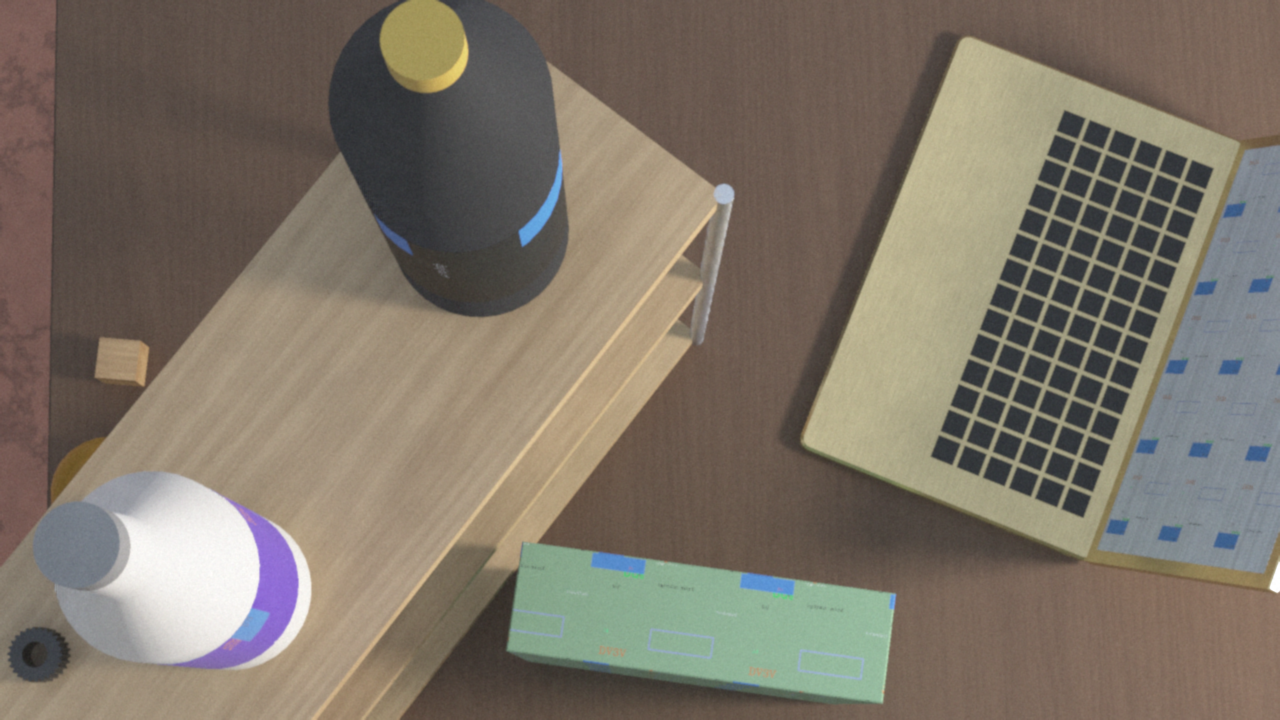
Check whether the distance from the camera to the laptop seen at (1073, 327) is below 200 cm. yep
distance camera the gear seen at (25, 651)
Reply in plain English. About 102.9 cm from the camera.
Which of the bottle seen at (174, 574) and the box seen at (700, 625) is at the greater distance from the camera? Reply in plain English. The box is more distant.
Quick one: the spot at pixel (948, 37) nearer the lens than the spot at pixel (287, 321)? nope
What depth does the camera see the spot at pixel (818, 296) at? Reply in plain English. 150.5 cm.
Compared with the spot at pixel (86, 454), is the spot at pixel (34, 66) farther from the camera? yep
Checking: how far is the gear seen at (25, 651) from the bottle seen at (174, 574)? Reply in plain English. Estimated: 24.6 cm.
